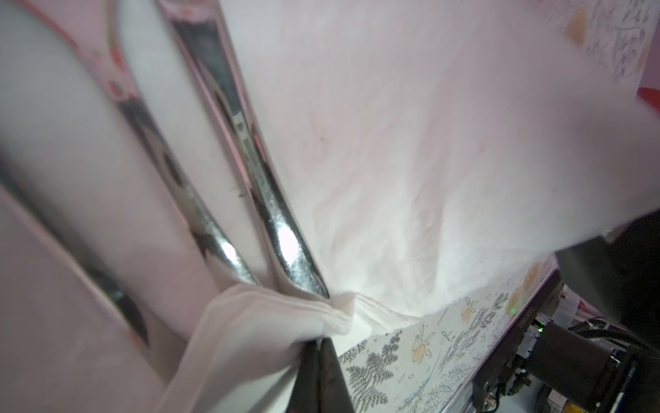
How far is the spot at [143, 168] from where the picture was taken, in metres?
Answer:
0.052
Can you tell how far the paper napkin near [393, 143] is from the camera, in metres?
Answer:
0.076
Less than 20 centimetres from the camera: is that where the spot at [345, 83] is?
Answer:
yes
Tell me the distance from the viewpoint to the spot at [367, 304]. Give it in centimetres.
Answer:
10.1
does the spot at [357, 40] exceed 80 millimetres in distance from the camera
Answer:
no
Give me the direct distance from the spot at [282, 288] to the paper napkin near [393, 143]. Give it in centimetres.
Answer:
5.9
